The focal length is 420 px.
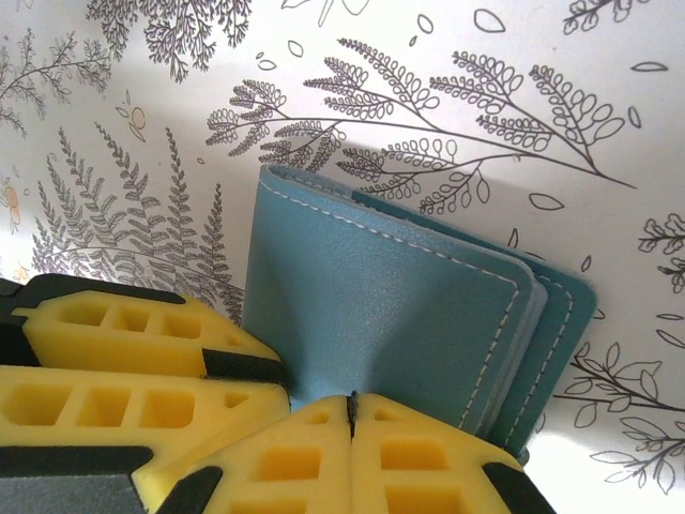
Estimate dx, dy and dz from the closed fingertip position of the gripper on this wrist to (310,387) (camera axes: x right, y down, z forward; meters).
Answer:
(-0.010, -0.002, 0.015)

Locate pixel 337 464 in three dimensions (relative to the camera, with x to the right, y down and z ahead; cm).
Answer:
(-0.1, 3.1, 6.3)

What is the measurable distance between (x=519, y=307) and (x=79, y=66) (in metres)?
0.175

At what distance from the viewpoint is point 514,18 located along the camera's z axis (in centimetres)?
7.8

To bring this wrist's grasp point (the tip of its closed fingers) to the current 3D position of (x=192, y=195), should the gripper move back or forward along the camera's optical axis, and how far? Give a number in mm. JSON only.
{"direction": "forward", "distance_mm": 46}

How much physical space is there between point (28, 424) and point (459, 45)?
0.375 feet

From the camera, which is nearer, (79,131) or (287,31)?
(287,31)

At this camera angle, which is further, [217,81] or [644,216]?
[217,81]

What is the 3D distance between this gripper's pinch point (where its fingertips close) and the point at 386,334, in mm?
20

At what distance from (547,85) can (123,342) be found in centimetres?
10.9

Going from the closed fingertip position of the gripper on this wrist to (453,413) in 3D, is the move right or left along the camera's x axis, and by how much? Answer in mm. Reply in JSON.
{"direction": "right", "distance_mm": 22}

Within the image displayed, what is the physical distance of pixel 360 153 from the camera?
0.337ft

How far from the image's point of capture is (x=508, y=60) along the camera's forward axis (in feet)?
0.265

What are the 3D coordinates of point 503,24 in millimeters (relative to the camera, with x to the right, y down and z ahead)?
(30, -45, 80)

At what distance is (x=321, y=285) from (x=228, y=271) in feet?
0.171

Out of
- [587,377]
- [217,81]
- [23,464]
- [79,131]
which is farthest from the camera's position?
[79,131]

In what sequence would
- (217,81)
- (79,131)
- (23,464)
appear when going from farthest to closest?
(79,131) > (217,81) > (23,464)

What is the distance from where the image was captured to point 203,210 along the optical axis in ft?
0.453

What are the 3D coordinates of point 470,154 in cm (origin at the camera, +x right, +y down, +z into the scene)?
(2.7, -2.2, 8.9)

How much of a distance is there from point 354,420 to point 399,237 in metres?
0.036

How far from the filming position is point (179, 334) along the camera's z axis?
0.383 ft

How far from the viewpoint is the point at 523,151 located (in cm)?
8.3

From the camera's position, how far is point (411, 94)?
9.2 centimetres

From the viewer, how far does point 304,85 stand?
0.106 metres

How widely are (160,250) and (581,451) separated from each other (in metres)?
0.146

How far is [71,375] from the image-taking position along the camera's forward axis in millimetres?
85

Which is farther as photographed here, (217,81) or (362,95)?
(217,81)
